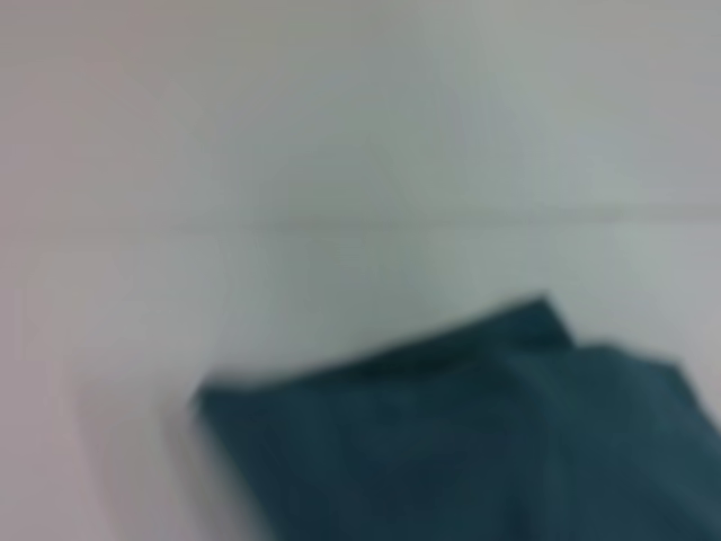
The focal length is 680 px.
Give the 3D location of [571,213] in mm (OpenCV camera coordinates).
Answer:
(154, -43, 486)

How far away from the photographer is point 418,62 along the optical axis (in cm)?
52.8

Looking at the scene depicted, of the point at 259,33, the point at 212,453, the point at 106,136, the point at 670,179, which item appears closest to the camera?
the point at 212,453

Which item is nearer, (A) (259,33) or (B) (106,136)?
(B) (106,136)

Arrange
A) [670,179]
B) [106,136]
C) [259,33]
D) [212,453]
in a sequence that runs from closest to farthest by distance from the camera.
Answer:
[212,453], [106,136], [259,33], [670,179]

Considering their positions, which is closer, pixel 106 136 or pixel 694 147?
pixel 106 136

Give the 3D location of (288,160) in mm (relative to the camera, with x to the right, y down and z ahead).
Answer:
(-38, -69, 411)

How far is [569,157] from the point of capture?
52.8 centimetres

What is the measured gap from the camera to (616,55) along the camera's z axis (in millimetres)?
665

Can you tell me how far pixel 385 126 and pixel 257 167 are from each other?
0.362 ft

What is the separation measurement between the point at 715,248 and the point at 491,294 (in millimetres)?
230

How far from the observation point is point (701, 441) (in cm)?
39.4

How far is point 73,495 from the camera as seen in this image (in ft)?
0.852

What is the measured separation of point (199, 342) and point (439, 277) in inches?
5.90

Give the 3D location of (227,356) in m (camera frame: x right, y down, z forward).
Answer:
(-0.058, 0.038, 0.316)

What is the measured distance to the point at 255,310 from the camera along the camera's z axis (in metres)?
0.338

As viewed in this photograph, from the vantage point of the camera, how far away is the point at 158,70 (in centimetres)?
41.4

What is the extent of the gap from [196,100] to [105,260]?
0.433ft

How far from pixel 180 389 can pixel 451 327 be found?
153mm

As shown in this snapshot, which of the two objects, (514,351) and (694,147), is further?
(694,147)

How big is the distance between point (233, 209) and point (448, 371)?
0.474ft

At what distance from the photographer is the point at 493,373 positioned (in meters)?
0.366

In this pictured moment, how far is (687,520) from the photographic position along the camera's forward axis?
354 millimetres
